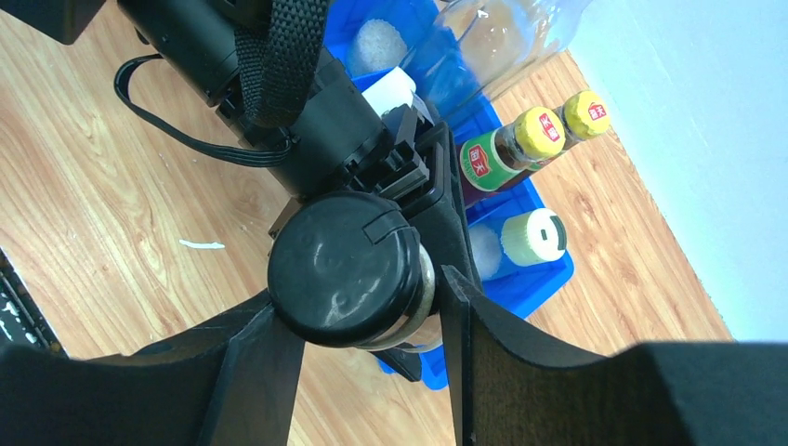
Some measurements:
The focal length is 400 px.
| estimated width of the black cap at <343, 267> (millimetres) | 40 |
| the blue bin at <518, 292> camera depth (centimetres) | 37.8 |
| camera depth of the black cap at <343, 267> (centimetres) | 10.3 |
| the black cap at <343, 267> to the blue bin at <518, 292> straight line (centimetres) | 31.1 |
